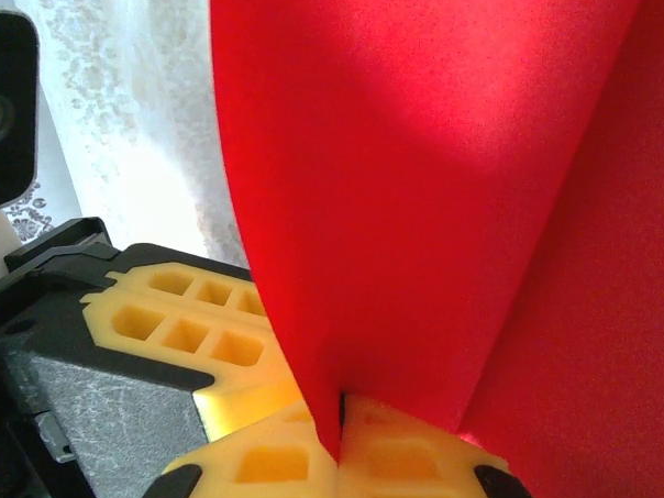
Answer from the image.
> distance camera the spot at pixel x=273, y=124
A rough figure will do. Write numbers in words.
three inches
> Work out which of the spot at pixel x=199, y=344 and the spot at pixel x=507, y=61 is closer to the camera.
the spot at pixel x=507, y=61
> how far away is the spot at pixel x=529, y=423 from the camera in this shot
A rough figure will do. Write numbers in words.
three inches
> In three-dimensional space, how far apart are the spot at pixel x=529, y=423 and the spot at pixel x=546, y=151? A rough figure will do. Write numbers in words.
two inches
